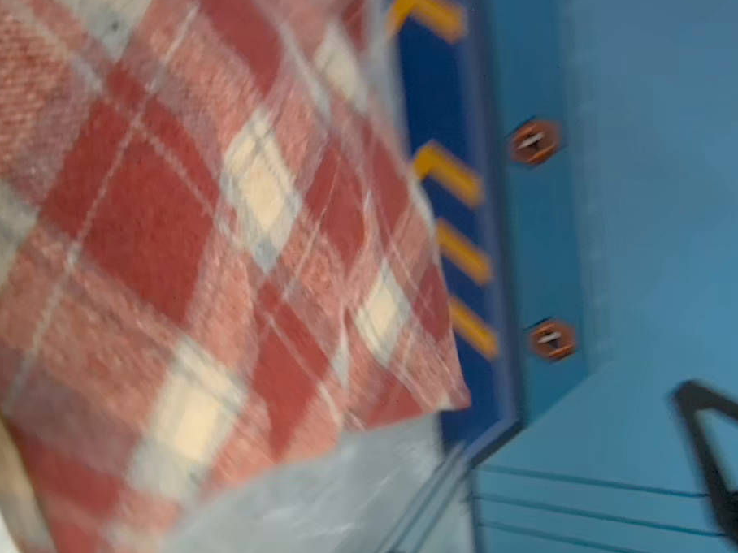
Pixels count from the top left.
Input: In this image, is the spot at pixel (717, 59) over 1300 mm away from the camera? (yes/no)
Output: no
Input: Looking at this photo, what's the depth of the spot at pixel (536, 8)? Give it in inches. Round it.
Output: 25 in
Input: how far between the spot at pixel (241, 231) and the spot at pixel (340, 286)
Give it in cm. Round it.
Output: 8 cm
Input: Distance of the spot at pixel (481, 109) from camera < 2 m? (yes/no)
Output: yes
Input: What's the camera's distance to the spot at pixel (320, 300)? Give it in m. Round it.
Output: 0.23 m
